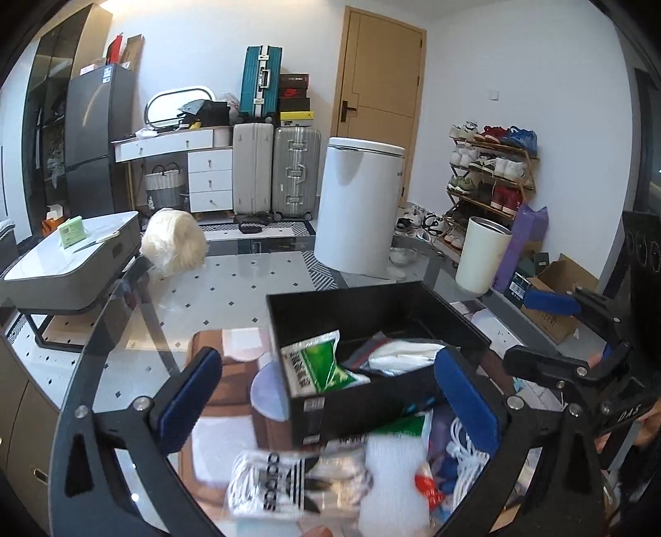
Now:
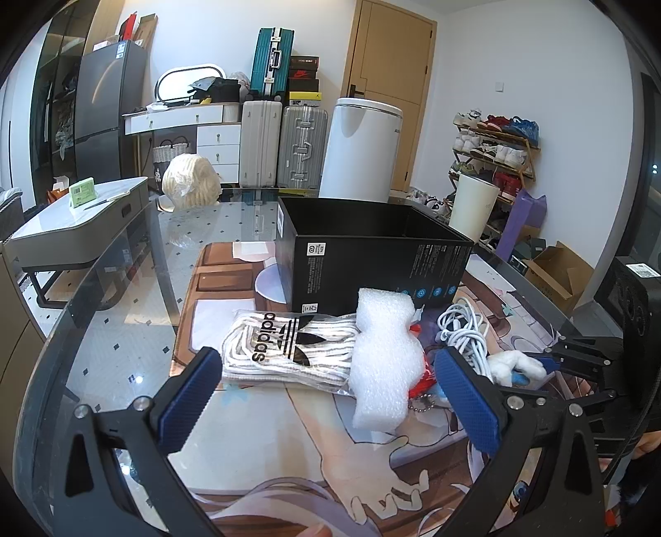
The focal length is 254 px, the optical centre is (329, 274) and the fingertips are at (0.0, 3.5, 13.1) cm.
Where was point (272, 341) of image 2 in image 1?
[280, 489]
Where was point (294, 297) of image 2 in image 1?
[295, 436]
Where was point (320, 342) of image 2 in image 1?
[328, 486]
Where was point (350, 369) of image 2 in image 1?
[359, 514]
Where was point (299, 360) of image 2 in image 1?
[309, 508]
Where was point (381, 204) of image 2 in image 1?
[384, 286]
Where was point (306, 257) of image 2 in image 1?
[304, 412]
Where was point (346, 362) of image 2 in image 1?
[355, 507]
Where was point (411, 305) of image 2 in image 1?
[418, 445]
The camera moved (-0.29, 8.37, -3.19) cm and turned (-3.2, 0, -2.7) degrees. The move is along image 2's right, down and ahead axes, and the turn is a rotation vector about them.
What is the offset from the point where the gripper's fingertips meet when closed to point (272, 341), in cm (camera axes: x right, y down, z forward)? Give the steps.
In image 1: (280, 489)
Lens distortion: too large to triangulate
Depth by eye ≈ 15.4 cm
Right of the camera ≈ -3.6 cm
Down from the camera ≈ 4.2 cm
From the fingertips = (right, down, depth) − fingertips = (-3.6, 4.2, 15.4) − (0.0, 3.5, 13.1) = (-3.6, 0.7, 2.3) cm
Between the fingers? no
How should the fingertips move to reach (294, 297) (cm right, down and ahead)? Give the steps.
In image 1: (295, 436)
Lens distortion: too large to triangulate
Depth by eye ≈ 18.2 cm
Right of the camera = (x − centre x) × depth / focal length = (294 − 329) × 18.2 / 254 = -2.5 cm
Down from the camera = (y − centre y) × depth / focal length = (297 − 274) × 18.2 / 254 = 1.6 cm
From the fingertips = (right, down, depth) − fingertips = (-2.5, 1.6, 18.2) − (0.0, 3.5, 13.1) = (-2.5, -1.9, 5.1) cm
Between the fingers? no
